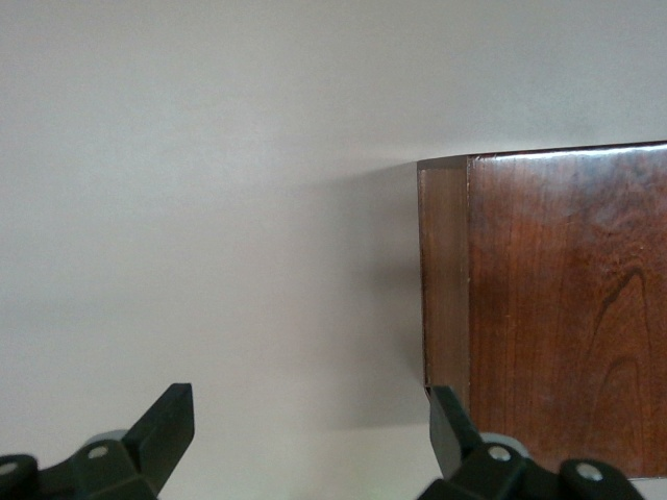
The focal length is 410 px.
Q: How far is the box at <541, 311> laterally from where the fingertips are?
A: For the box at <541, 311>: 204 millimeters right.
